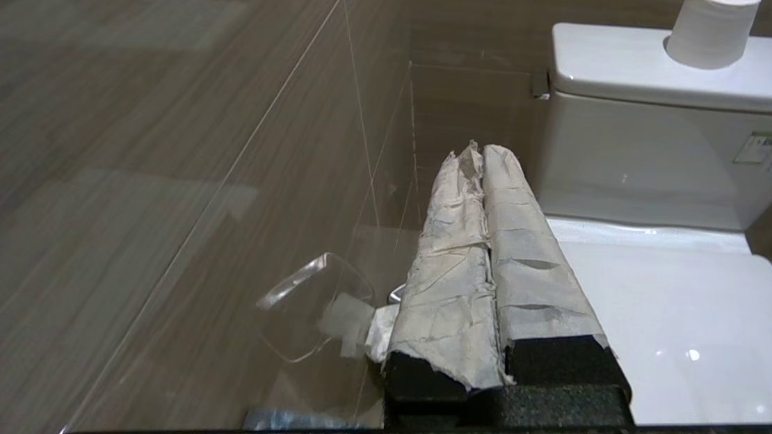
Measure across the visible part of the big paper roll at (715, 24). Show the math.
Real size ≈ 10.3 cm
Endpoints: (679, 12), (748, 35)
Size in the image = √((748 - 679)² + (35 - 12)²) = 73 px
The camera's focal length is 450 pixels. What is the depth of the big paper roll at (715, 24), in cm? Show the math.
Distance from the camera = focal length · real size / size in the image = 450 · 10.3 / 73 = 63.5 cm
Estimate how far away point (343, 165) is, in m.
0.57
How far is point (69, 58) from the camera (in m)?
0.18
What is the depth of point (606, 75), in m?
0.65
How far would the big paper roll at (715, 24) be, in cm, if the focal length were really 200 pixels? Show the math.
Distance from the camera = focal length · real size / size in the image = 200 · 10.3 / 73 = 28.2 cm
